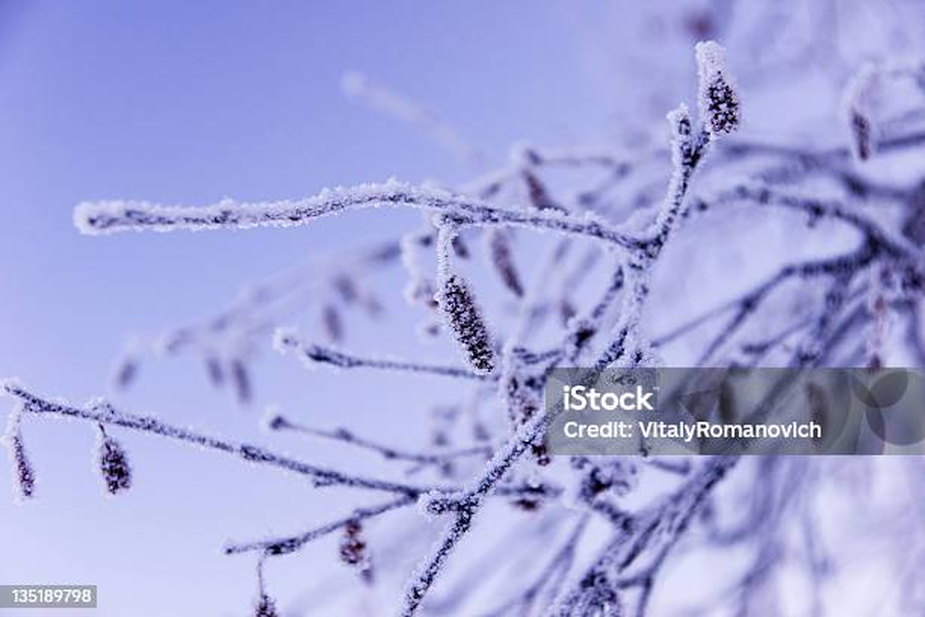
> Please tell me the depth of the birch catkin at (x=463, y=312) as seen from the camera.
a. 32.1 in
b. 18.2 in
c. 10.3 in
c. 10.3 in
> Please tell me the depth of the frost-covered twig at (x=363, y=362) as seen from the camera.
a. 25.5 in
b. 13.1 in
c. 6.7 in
b. 13.1 in
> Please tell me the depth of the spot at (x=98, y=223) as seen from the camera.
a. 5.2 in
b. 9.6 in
b. 9.6 in
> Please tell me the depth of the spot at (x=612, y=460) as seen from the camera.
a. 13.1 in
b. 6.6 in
a. 13.1 in
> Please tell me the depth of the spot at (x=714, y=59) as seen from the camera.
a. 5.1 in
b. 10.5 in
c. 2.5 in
b. 10.5 in
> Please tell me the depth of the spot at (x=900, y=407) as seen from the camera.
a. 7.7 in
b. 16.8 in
b. 16.8 in
